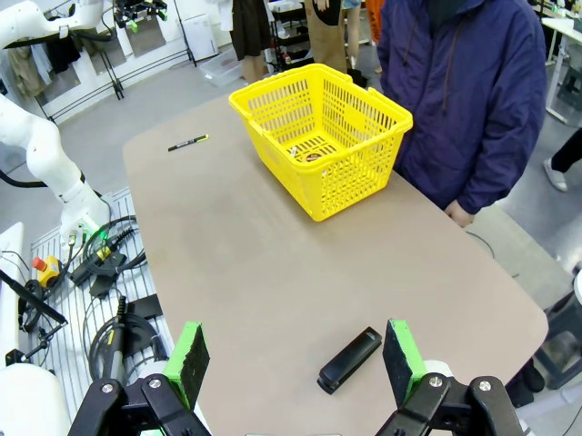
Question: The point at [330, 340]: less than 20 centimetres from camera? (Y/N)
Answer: N.

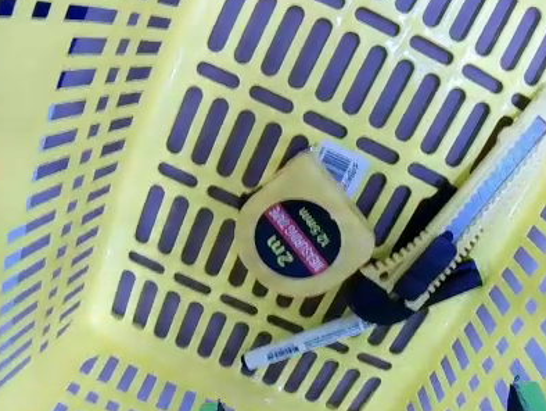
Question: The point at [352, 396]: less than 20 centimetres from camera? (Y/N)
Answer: N.

